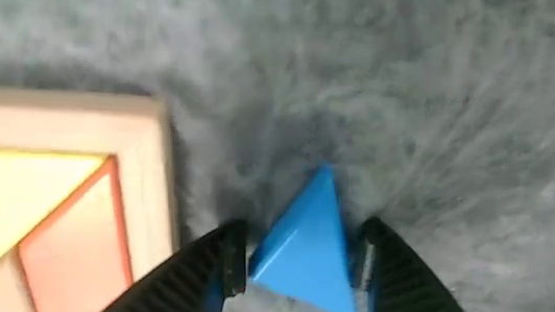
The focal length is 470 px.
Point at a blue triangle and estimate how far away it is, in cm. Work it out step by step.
Position in the image: (305, 250)
Edge pixels: (250, 261), (346, 241)
Apparent span = sqrt((346 - 250)^2 + (261 - 241)^2) = 98 px
True span ≈ 2.4 cm
Depth = focal length * true span / apparent span = 470 * 2.4 / 98 = 11.5 cm
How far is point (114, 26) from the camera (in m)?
0.083
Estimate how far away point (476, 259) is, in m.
0.113
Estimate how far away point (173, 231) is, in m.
0.107
